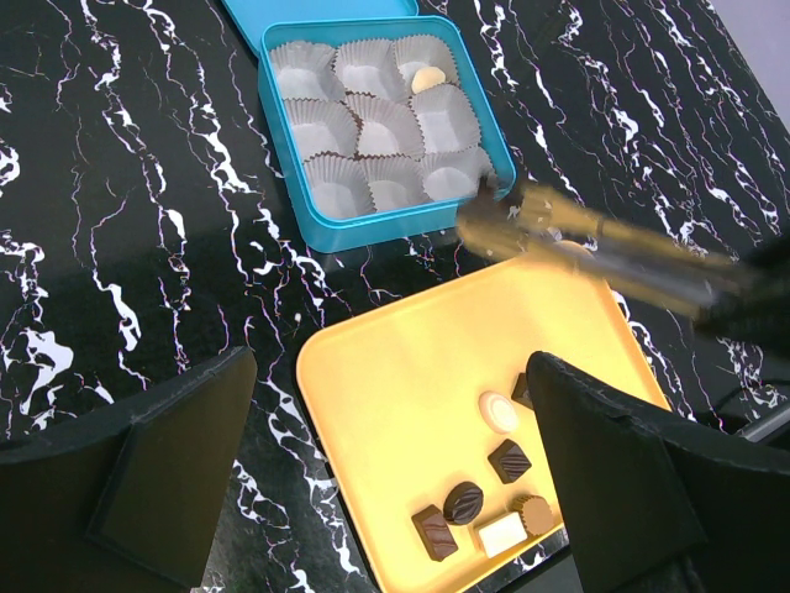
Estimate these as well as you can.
Operator: If the gripper moves 30 in in the direction it points, is it still short of the teal tin at (347, 27), or not?
Robot: No.
Operator: Relative to the gripper, how far over to the left or right is the chocolate at (464, 499)? A rough figure will do.
Robot: Right: 2 in.
Operator: I need the approach-axis distance from the fingertips to the orange tray at (393, 377). A rough figure will do.
Robot: Roughly 5 in.
Operator: Looking at the image, is the teal tin at (347, 27) situated on the gripper's left or right?
Robot: Left.
Operator: Depth estimate for the chocolate at (464, 499), please. A rough figure will do.
Robot: Roughly 15 in.
